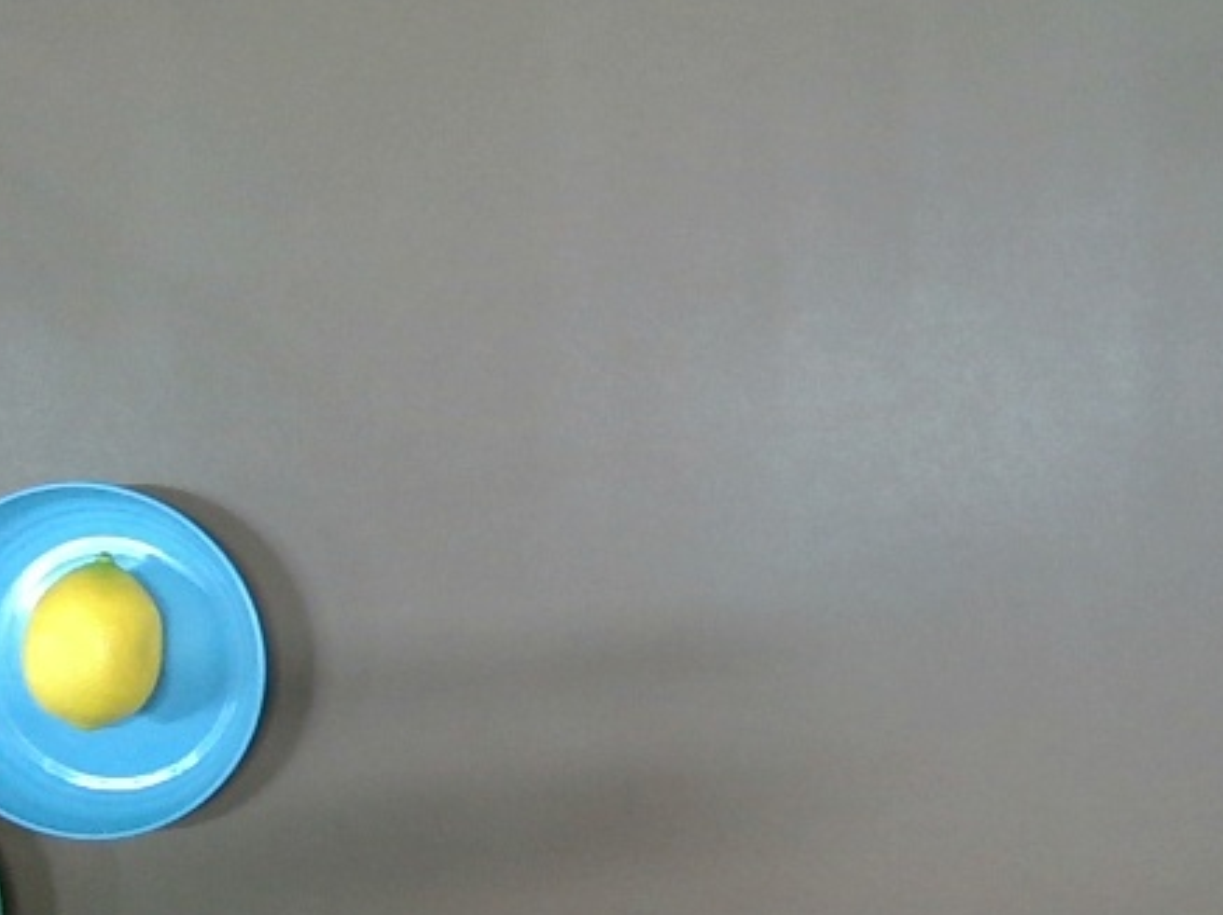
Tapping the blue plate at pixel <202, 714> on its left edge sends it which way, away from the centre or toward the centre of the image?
Toward the centre.
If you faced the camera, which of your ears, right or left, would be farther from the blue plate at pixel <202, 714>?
Left.
